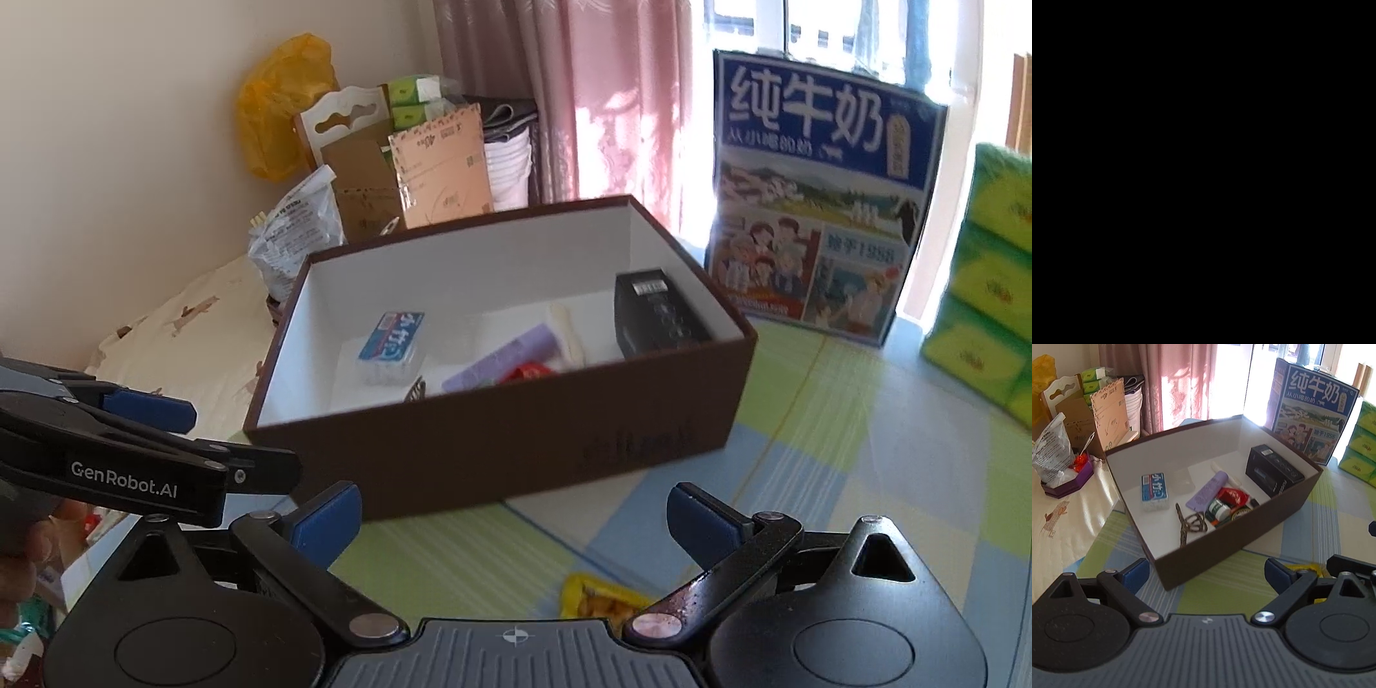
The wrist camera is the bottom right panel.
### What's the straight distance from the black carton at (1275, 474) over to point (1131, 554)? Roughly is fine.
320 millimeters

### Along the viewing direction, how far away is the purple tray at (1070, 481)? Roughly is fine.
757 millimeters

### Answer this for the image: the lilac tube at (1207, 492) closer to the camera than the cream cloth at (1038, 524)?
yes

